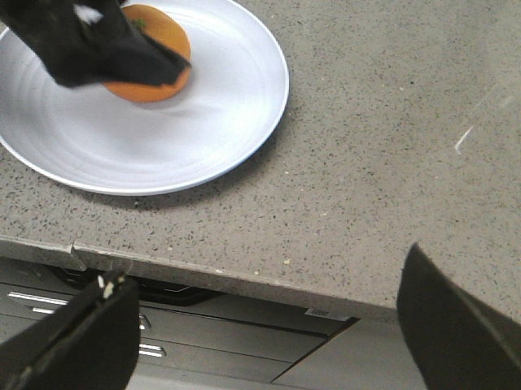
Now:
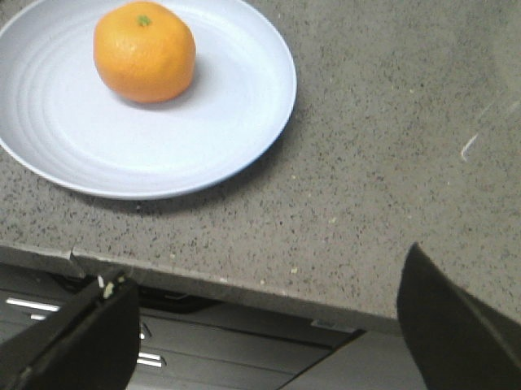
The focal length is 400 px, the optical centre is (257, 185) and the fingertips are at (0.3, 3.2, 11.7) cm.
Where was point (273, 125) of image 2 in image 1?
[266, 123]
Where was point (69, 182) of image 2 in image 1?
[69, 179]
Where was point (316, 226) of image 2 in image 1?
[308, 219]
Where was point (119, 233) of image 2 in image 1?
[118, 228]
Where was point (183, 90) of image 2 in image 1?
[179, 90]
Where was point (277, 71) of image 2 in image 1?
[270, 70]
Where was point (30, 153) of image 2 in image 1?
[30, 152]
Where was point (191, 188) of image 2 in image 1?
[187, 184]
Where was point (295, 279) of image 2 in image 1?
[288, 270]
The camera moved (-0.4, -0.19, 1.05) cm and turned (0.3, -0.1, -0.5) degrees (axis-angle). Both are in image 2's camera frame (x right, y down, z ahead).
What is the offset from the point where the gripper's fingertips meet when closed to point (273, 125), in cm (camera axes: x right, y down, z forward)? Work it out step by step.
Same point in image 1: (266, 123)
Lens distortion: small
Corrected for the turn = (266, 123) rotated by (-0.3, 0.1, 0.5) degrees = (267, 125)
Parallax in x = 267 - 273 = -6 px, too small to triangulate
Estimated depth ≈ 29.7 cm
Right of the camera = (x - centre x) × depth / focal length = (273 - 257) × 29.7 / 400 = 1.2 cm
Down from the camera = (y - centre y) × depth / focal length = (125 - 185) × 29.7 / 400 = -4.5 cm
Offset = (right, down, depth) - fingertips = (1.2, -4.5, 29.7) - (0.3, 3.2, 11.7) = (0.9, -7.7, 18.0) cm
If I closed now, would that point be between the fingertips? no
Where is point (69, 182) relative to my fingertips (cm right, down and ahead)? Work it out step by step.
Same point in image 1: (69, 179)
Lens distortion: small
Corrected for the turn = (69, 179) rotated by (-0.3, 0.1, 0.5) degrees = (70, 179)
Parallax in y = 179 - 182 = -3 px, too small to triangulate
Estimated depth ≈ 25.2 cm
Right of the camera = (x - centre x) × depth / focal length = (69 - 257) × 25.2 / 400 = -11.8 cm
Down from the camera = (y - centre y) × depth / focal length = (182 - 185) × 25.2 / 400 = -0.2 cm
Offset = (right, down, depth) - fingertips = (-11.8, -0.2, 25.2) - (0.3, 3.2, 11.7) = (-12.1, -3.4, 13.5) cm
If I closed now, would that point be between the fingertips? no
